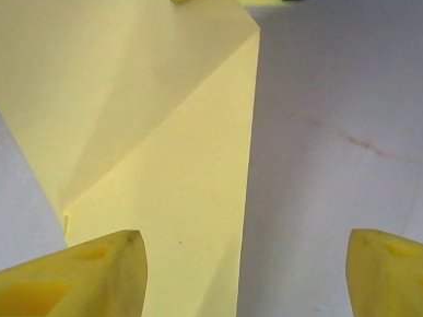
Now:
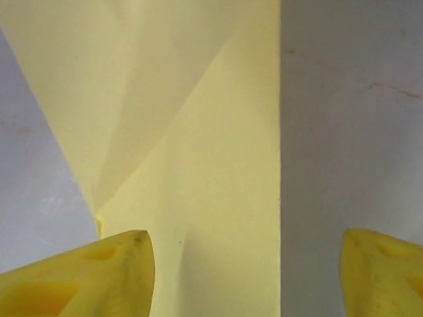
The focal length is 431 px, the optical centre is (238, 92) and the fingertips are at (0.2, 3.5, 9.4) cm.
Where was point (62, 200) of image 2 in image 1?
[21, 201]
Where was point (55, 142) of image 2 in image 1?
[17, 148]
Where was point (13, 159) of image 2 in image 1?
out of view
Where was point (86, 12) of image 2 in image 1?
[65, 39]
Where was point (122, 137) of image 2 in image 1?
[93, 143]
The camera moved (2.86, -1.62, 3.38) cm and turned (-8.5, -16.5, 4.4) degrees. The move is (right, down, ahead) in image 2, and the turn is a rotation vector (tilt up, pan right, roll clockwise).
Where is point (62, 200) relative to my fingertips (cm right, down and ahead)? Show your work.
Match in image 1: (21, 201)
Lens distortion: small
Without the rotation = (21, 201) rotated by (8.5, 16.5, -4.4) degrees = (169, 138)
Disparity in x = 169 - 62 = 107 px
Pixels from centre = 169 - 238 = -69 px
Depth = (focal length * move right - pixels from centre * move ahead) / disparity = (431 * 2.86 - (-69) * 3.38) / 107 = (1232.66 - (-233.22)) / 107 = 1465.88 / 107 = 13.7 cm
Right of the camera = (x - centre x) * depth / focal length = (62 - 238) * 13.7 / 431 = -5.6 cm
Down from the camera = (y - centre y) * depth / focal length = (200 - 92) * 13.7 / 431 = 3.4 cm
Offset = (right, down, depth) - fingertips = (-5.6, 3.4, 13.7) - (0.2, 3.5, 9.4) = (-5.8, -0.1, 4.3) cm
Is that point where the fingertips would close? no
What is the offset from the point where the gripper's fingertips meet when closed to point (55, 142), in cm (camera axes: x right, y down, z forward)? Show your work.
Match in image 1: (17, 148)
Lens distortion: small
Without the rotation = (17, 148) rotated by (8.5, 16.5, -4.4) degrees = (160, 92)
Disparity in x = 160 - 55 = 105 px
Pixels from centre = 160 - 238 = -78 px
Depth = (focal length * move right - pixels from centre * move ahead) / disparity = (431 * 2.86 - (-78) * 3.38) / 105 = (1232.66 - (-263.64)) / 105 = 1496.3 / 105 = 14.3 cm
Right of the camera = (x - centre x) * depth / focal length = (55 - 238) * 14.3 / 431 = -6.1 cm
Down from the camera = (y - centre y) * depth / focal length = (142 - 92) * 14.3 / 431 = 1.7 cm
Offset = (right, down, depth) - fingertips = (-6.1, 1.7, 14.3) - (0.2, 3.5, 9.4) = (-6.3, -1.8, 4.9) cm
Is that point where the fingertips would close? no
